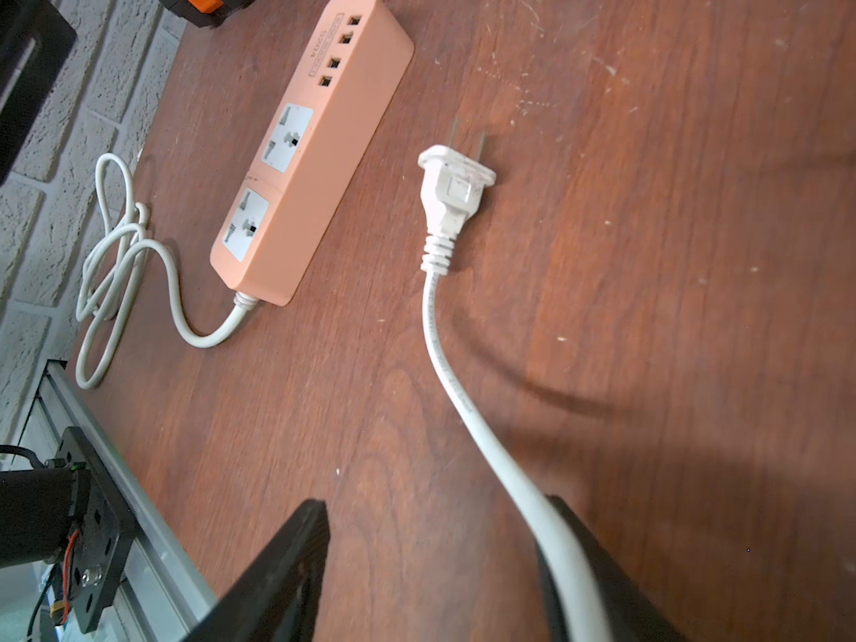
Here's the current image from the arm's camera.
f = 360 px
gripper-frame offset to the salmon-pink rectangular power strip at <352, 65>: Left 4 cm, then up 11 cm, then forward 15 cm
